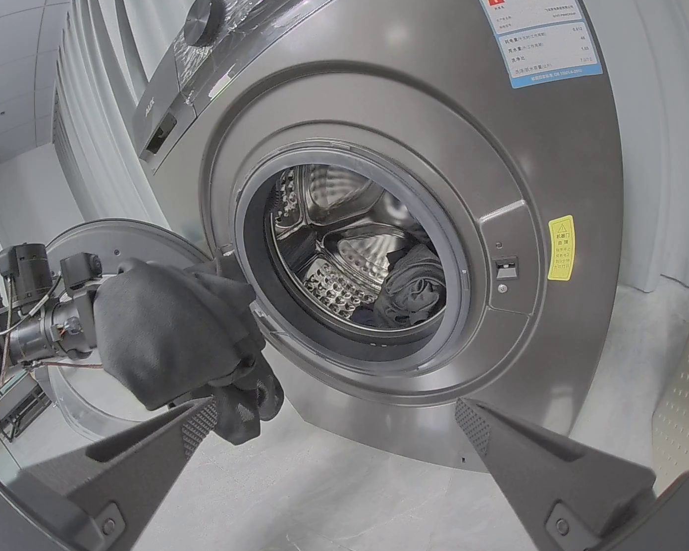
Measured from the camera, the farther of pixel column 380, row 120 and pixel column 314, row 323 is pixel column 314, row 323.
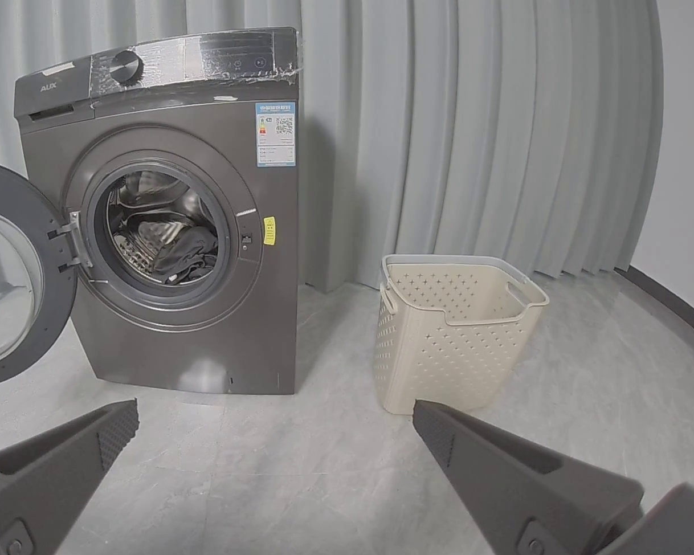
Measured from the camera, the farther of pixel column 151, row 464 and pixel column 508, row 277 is pixel column 508, row 277.
